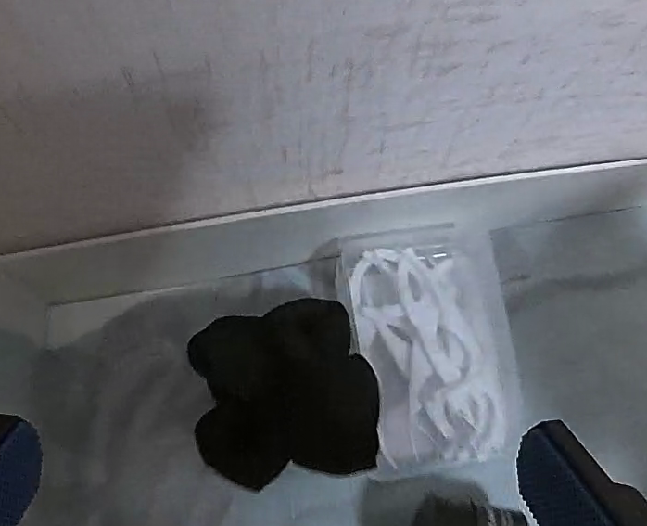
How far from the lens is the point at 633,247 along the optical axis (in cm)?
22.9

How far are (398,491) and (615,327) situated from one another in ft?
0.37

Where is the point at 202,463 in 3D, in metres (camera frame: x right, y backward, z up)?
(-0.042, -0.187, -0.070)

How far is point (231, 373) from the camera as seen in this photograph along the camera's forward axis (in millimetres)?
191

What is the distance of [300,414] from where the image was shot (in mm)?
190

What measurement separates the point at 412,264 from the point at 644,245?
0.371 feet

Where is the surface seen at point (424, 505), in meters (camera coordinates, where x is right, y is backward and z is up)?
(0.036, -0.184, -0.083)

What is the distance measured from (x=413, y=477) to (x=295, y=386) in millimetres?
53

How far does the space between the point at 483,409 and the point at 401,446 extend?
3.4cm

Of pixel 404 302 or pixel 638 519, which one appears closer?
pixel 638 519

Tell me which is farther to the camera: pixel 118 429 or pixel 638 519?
pixel 118 429

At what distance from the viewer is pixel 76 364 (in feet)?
0.66

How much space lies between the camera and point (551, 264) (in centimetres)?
22.3

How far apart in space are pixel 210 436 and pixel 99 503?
4.8 centimetres

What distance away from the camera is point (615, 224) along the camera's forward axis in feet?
0.76

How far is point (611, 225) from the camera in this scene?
231 mm

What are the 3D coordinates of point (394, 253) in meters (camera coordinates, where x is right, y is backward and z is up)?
(0.027, -0.219, 0.004)

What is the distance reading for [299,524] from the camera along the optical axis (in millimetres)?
180

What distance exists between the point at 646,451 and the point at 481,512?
0.08 meters

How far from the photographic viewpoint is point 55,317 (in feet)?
0.69
